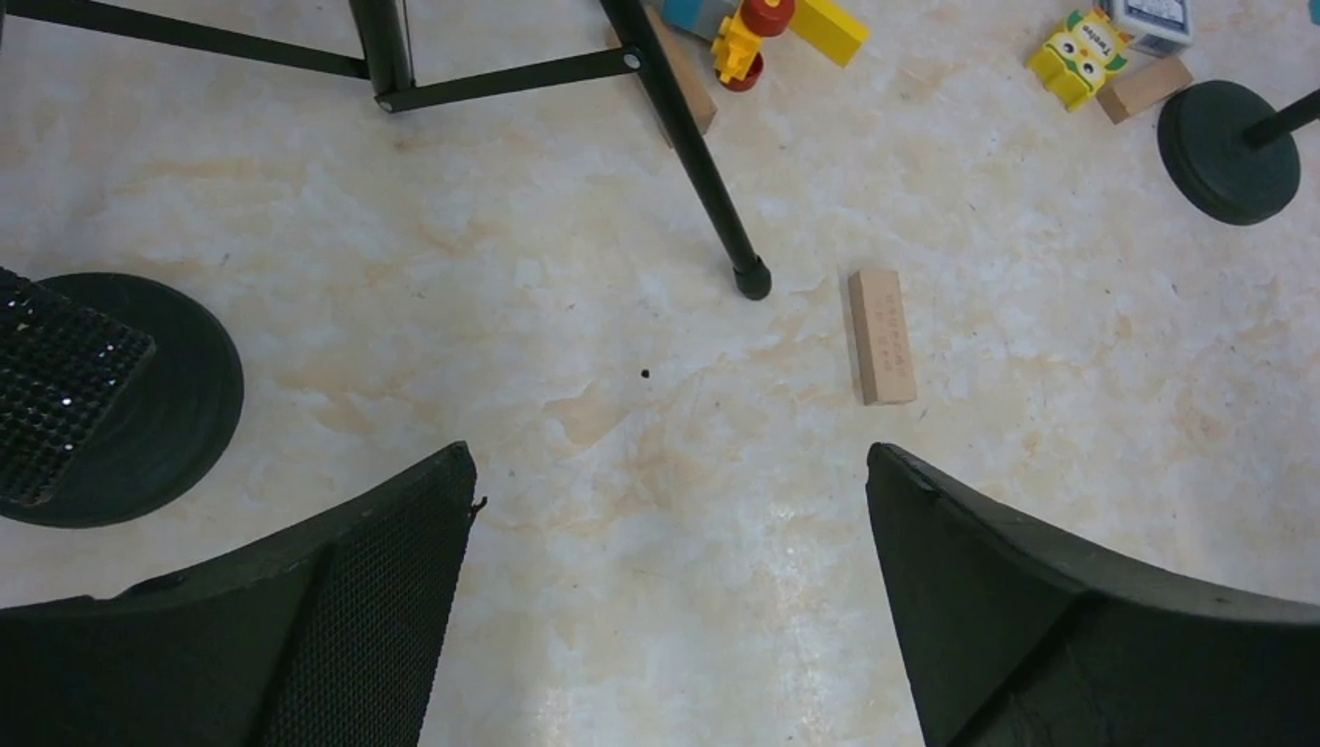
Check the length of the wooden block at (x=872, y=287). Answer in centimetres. Around 7.7 centimetres, longest side.
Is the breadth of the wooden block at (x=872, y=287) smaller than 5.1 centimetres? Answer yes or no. yes
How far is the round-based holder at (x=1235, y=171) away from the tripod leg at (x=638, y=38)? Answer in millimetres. Roughly 466 millimetres in a straight line.
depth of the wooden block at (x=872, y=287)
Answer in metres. 0.381 metres from the camera.
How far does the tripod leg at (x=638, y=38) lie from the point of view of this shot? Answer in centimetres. The depth is 23.4 centimetres.
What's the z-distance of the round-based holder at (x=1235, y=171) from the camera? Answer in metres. Roughly 0.464 metres from the viewpoint.
